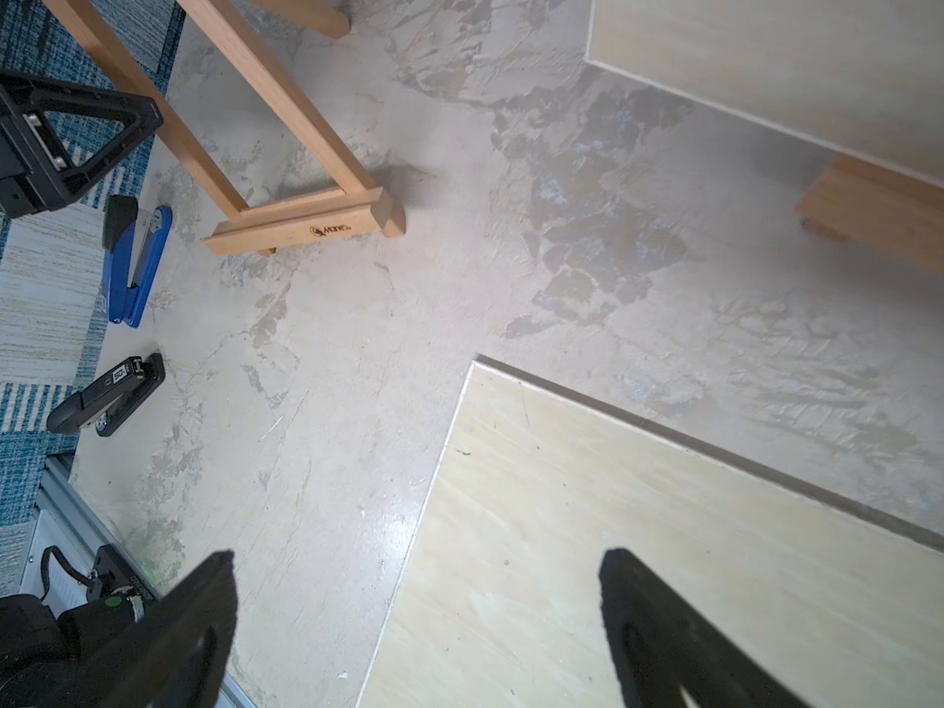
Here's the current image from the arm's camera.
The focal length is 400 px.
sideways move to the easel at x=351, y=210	Left: 5.1 cm
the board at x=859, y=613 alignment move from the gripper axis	Right: 20.4 cm and down: 9.6 cm
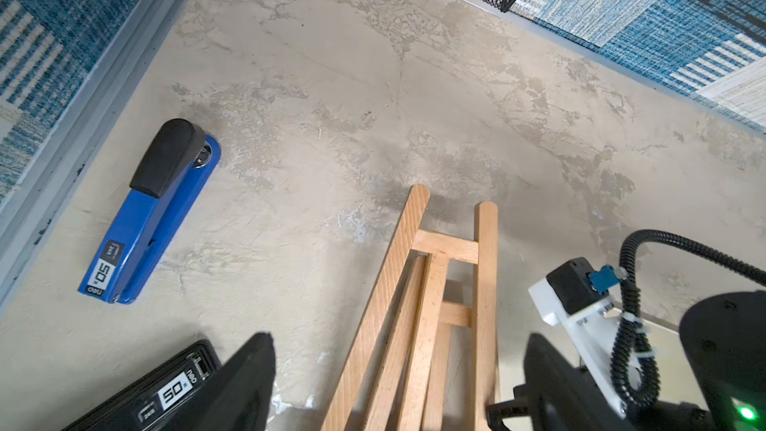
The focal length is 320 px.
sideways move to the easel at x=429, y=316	Right: 2.4 cm
